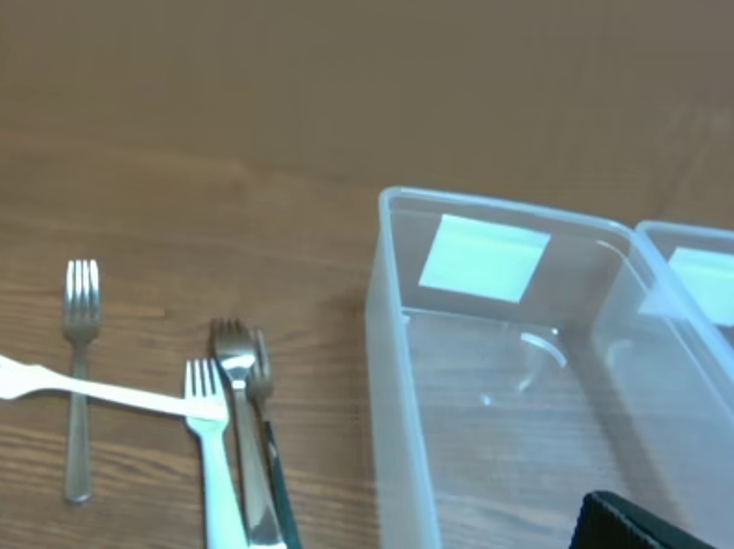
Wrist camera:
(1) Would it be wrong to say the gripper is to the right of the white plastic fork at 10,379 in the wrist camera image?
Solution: no
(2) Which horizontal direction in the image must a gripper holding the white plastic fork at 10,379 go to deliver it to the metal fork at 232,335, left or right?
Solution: right
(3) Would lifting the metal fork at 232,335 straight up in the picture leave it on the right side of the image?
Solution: no
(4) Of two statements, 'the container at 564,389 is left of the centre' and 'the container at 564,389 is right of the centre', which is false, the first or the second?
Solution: the first
